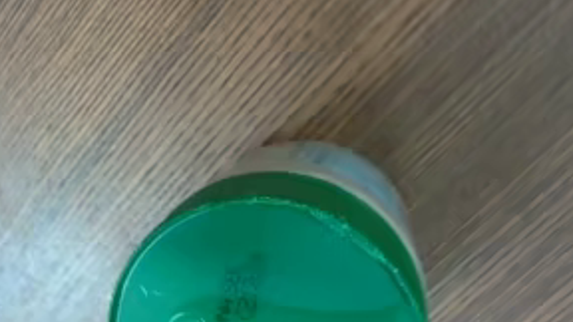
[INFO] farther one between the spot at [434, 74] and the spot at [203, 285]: The spot at [434, 74].
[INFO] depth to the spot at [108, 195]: 219 mm.
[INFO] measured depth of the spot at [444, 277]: 207 mm.
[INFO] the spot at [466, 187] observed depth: 201 mm.
